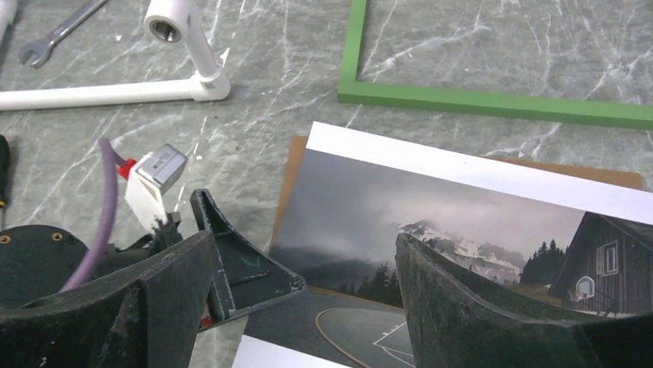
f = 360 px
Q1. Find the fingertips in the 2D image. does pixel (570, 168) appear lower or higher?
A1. Higher

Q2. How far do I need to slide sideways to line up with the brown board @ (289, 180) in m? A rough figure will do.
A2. Left 0.03 m

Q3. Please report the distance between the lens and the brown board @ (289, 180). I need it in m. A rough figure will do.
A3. Roughly 0.43 m

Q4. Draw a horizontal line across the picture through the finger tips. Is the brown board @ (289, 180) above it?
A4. Yes

